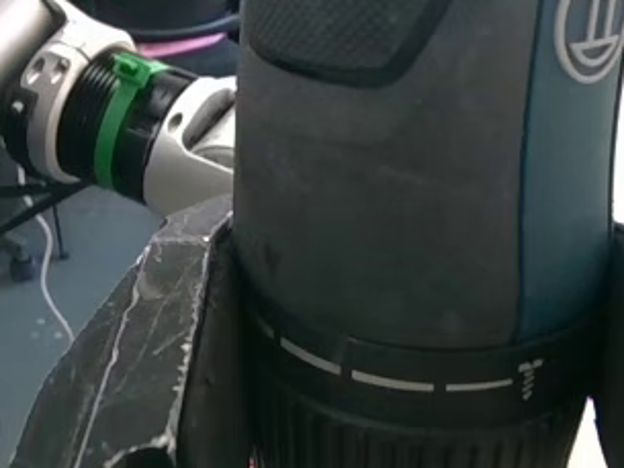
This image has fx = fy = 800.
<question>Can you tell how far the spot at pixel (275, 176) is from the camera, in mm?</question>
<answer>Approximately 73 mm.</answer>
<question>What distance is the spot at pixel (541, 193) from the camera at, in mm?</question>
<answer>I'd say 68 mm.</answer>
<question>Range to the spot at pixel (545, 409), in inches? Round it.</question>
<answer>Estimated at 3 in.</answer>
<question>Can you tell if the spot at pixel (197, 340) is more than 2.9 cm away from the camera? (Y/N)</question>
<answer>Y</answer>
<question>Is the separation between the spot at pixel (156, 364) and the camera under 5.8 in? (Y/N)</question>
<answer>Y</answer>
